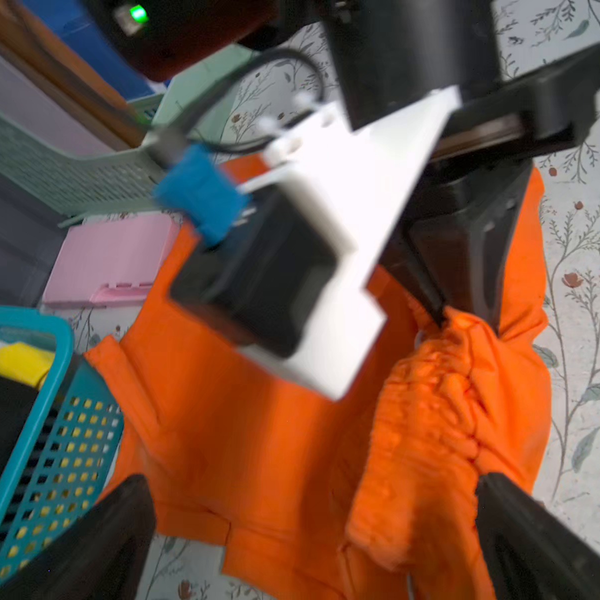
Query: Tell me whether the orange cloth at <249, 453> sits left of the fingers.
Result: Yes.
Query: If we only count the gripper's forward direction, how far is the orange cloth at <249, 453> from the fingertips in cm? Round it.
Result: 11
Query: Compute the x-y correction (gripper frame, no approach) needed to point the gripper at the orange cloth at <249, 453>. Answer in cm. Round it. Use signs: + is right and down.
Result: -5, 12
